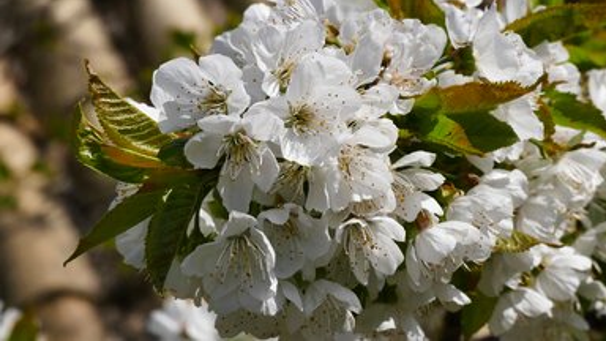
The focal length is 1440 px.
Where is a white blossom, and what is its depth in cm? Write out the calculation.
Location: (235, 267)
Edges: (229, 213), (248, 310)
Apparent size = √((248 − 229)² + (310 − 213)²) = 99 px
True size ≈ 2.9 cm
Distance = focal length × true size / apparent size = 1440 × 2.9 / 99 = 42.2 cm
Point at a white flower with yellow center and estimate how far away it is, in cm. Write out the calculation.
Location: (310, 111)
Edges: (283, 155), (340, 60)
Apparent size = √((340 − 283)² + (155 − 60)²) = 111 px
True size ≈ 3.1 cm
Distance = focal length × true size / apparent size = 1440 × 3.1 / 111 = 40.2 cm
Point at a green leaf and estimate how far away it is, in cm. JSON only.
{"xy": [564, 21], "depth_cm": 47.5}
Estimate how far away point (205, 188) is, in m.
0.42
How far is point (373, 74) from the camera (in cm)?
41.8
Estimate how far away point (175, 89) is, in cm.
42.2
